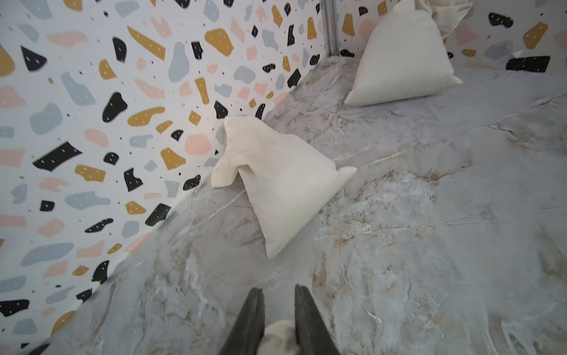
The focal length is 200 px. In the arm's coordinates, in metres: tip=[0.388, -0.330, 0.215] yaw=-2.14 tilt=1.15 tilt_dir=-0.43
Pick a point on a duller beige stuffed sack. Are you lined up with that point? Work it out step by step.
Duller beige stuffed sack: at (405, 55)
Going straight down, the gripper lands at: (328, 329)
Gap right in the picture: about 0.202 m
Gap up in the picture: about 0.374 m
Picture right, in the arm's axes = (cos(yaw), sin(yaw)) = (cos(-2.14), sin(-2.14)) = (-0.539, -0.842)
Picture up, in the arm's axes = (-sin(yaw), cos(yaw)) = (0.842, -0.539)
Move = gap right * picture right + gap up * picture up = 0.202 * (-0.539, -0.842) + 0.374 * (0.842, -0.539) = (0.206, -0.372) m
New position = tip + move = (0.388, -0.330) + (0.206, -0.372) = (0.594, -0.702) m
Distance to move = sqrt(0.206^2 + (-0.372)^2) = 0.425 m
Lined up (within 0.02 m)? 0.425 >= 0.02, so no
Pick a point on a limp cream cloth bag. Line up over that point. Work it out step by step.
Limp cream cloth bag: at (275, 184)
Going straight down, the gripper lands at: (328, 329)
Gap right in the picture: about -0.042 m
Gap up in the picture: about 0.156 m
Picture right, in the arm's axes = (cos(yaw), sin(yaw)) = (cos(-2.14), sin(-2.14)) = (-0.539, -0.842)
Picture up, in the arm's axes = (-sin(yaw), cos(yaw)) = (0.842, -0.539)
Move = gap right * picture right + gap up * picture up = -0.042 * (-0.539, -0.842) + 0.156 * (0.842, -0.539) = (0.154, -0.049) m
New position = tip + move = (0.388, -0.330) + (0.154, -0.049) = (0.542, -0.379) m
Distance to move = sqrt(0.154^2 + (-0.049)^2) = 0.162 m
Lined up to begin with (within 0.02 m)? 0.162 >= 0.02, so no
